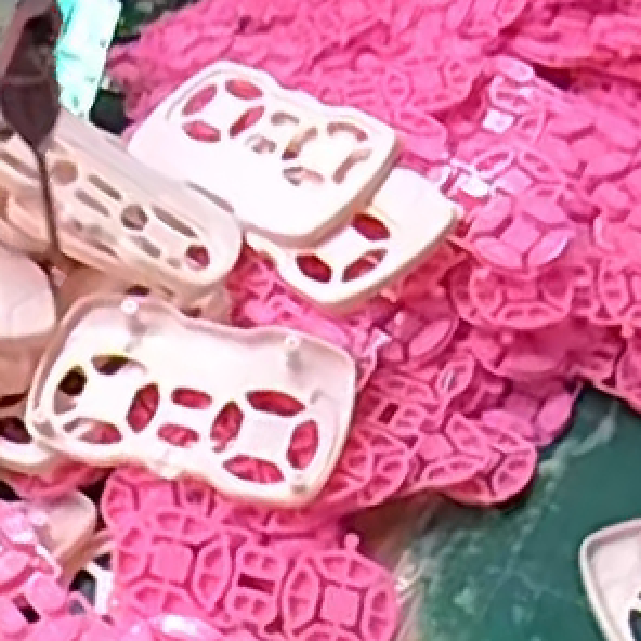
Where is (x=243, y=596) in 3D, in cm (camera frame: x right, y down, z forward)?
(-2.0, 7.3, 31.6)

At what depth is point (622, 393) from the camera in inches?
15.15

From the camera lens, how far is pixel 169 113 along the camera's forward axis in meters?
0.428

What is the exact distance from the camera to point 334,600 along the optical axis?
32.1cm

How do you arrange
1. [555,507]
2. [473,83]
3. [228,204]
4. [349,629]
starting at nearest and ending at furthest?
[349,629] < [555,507] < [228,204] < [473,83]

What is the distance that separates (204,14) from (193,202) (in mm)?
177

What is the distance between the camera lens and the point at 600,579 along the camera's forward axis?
1.093 ft

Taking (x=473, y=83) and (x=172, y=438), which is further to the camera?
(x=473, y=83)

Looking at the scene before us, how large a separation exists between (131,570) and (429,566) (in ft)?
0.279

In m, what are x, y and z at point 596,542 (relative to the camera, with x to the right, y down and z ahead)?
(0.077, 0.062, 0.340)

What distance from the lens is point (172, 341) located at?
0.355m

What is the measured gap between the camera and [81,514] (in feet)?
1.121

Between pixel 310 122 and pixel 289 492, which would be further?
pixel 310 122

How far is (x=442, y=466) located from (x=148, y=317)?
97mm

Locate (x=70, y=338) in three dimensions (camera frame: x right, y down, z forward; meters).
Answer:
(-0.073, 0.005, 0.353)

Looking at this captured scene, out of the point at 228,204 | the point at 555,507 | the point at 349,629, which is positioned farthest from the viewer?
the point at 228,204

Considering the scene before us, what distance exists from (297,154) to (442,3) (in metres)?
0.115

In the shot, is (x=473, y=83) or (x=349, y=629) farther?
(x=473, y=83)

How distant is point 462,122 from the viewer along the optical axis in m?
0.438

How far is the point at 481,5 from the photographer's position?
478 millimetres

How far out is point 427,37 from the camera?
1.534 ft

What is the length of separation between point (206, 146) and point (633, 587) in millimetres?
200

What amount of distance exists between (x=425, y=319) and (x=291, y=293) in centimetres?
4.3
